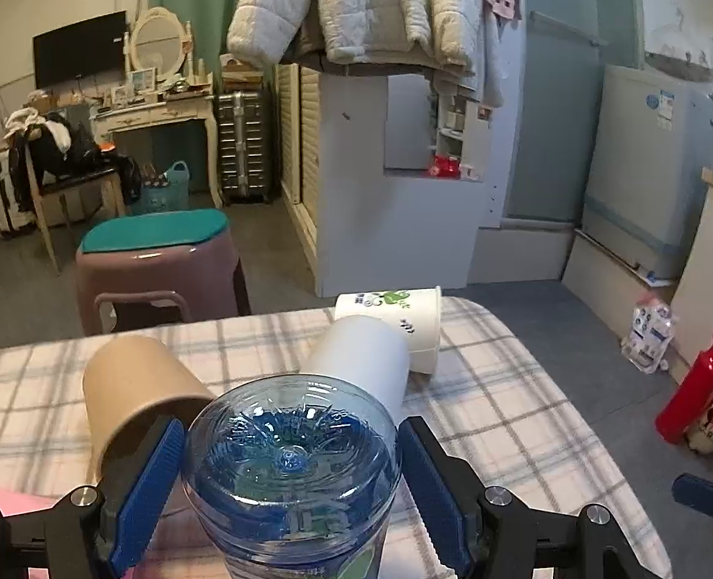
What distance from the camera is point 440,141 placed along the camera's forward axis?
1.382 metres

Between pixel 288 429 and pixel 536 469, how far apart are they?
0.218 metres

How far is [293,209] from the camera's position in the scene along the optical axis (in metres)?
1.946

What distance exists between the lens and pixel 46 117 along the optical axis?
121.9 cm

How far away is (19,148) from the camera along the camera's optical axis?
104.5cm

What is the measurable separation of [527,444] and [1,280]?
226.6 cm

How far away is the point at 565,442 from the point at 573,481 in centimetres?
3.7

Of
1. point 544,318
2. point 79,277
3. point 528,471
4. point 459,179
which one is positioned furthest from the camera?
point 544,318

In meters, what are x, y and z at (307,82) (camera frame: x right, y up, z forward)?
(-0.173, 0.894, 1.438)

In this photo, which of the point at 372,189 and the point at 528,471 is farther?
the point at 372,189

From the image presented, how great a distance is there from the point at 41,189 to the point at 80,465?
1688 millimetres

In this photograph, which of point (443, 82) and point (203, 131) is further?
point (203, 131)

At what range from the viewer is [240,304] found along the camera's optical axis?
756mm

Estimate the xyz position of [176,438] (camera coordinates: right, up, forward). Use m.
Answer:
(-0.052, -0.044, 0.095)

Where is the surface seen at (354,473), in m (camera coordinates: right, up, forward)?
(0.001, -0.047, 0.090)

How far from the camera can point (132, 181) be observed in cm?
141.4

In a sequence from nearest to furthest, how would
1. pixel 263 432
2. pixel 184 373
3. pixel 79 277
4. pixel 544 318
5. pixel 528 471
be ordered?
pixel 263 432
pixel 184 373
pixel 528 471
pixel 79 277
pixel 544 318

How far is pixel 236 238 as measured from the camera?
5.953 ft

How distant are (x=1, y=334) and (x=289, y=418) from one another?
1.630 m

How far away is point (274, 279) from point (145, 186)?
0.815 m

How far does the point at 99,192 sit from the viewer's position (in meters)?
2.111

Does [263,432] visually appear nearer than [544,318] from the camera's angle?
Yes

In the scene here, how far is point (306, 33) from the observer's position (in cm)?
78.2
